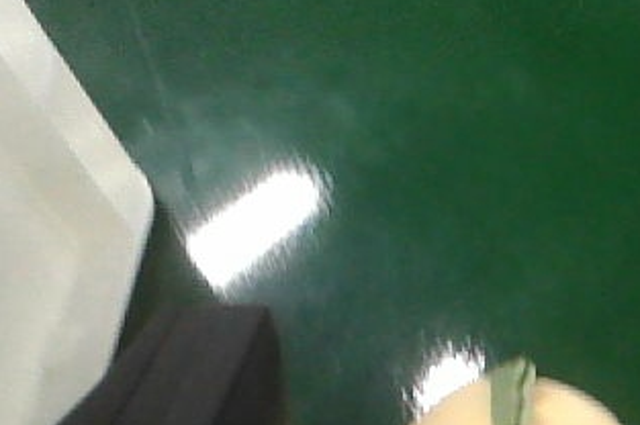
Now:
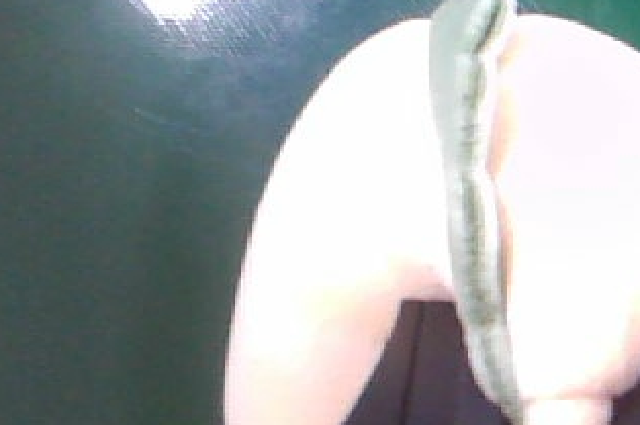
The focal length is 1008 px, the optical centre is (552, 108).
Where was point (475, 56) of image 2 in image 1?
[514, 412]
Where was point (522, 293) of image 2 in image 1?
out of view
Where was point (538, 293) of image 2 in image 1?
out of view
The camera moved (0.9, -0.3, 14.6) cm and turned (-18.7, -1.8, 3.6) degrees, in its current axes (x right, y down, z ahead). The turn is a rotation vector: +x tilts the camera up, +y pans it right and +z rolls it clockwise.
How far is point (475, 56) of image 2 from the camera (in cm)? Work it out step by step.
Same point in image 1: (514, 412)
Lens distortion: small
With the camera's turn undone = (514, 412) rotated by (18.7, 1.8, -3.6) degrees = (555, 75)
Disparity in x = 555 - 475 = 80 px
Pixels from centre = 555 - 552 = 3 px
Depth = (focal length × move right - pixels from centre × move ahead) / disparity = (1008 × 0.9 - 3 × 14.6) / 80 = (907.2 - 43.8) / 80 = 863.4 / 80 = 10.8 cm
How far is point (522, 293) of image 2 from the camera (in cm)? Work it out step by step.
Same point in image 1: out of view, so can't triangulate
Depth by eye ≈ 10.1 cm
